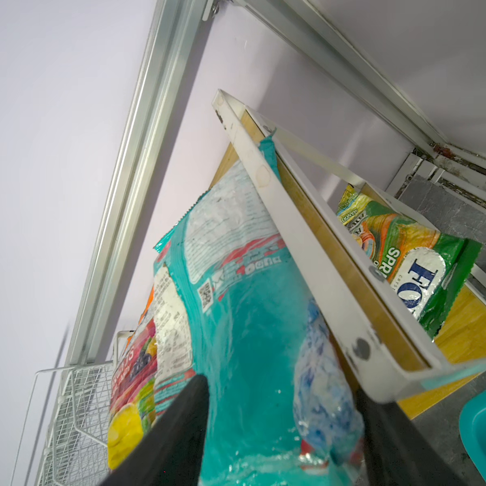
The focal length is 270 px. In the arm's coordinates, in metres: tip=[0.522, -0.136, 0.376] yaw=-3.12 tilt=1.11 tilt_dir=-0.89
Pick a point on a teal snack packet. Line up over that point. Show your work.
Teal snack packet: pixel (248, 302)
Where the gripper would land: (279, 390)
Offset right in the picture ≈ -0.014 m
Offset up in the picture ≈ 0.028 m
Picture right, in the arm's axes = (cos(yaw), sin(yaw)) = (cos(-3.12), sin(-3.12)) = (-1.000, -0.022)
Picture up, in the arm's axes = (-sin(yaw), cos(yaw)) = (0.022, -1.000)
Move = offset right × picture right + offset up × picture up = -0.014 × (-1.000, -0.022) + 0.028 × (0.022, -1.000) = (0.015, -0.028) m
Goal = tip + move = (0.522, -0.136) + (0.015, -0.028) = (0.537, -0.164) m
Distance to move = √(0.015² + (-0.028)²) = 0.032 m
Already lined up (within 0.02 m)? 0.032 ≥ 0.02, so no
